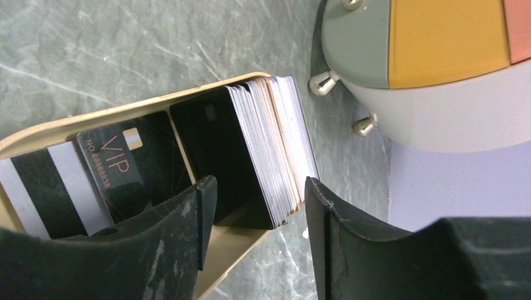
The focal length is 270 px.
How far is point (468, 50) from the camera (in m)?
0.203
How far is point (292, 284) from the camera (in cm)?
26.6
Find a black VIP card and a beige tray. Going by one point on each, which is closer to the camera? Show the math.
Black VIP card: pixel (129, 148), depth ≈ 14.8 cm
Beige tray: pixel (233, 240), depth ≈ 17.5 cm
Depths: 14.8 < 17.5
Answer: black VIP card
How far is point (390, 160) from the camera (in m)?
0.537
